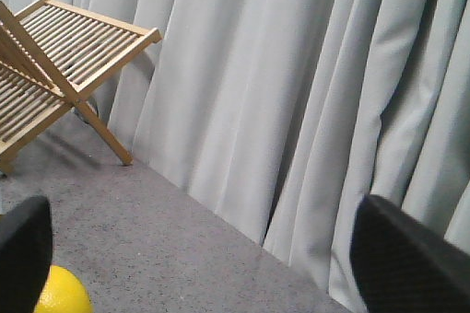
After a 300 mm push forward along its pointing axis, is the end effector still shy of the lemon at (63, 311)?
nope
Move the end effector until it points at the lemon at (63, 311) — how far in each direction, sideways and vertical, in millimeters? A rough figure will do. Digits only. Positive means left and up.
(113, -207)
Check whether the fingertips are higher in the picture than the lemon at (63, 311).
yep
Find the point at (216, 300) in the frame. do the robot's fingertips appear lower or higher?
higher
